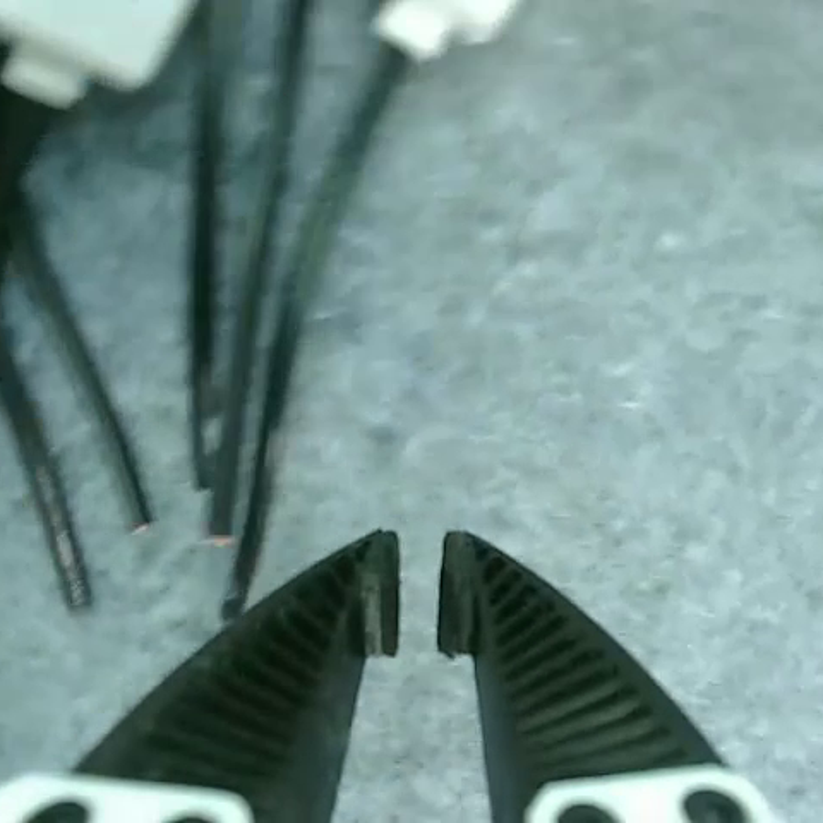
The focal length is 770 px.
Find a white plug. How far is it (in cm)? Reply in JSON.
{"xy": [420, 26], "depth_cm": 14.6}
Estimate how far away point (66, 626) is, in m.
0.177
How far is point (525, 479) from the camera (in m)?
0.169
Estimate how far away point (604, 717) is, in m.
0.087
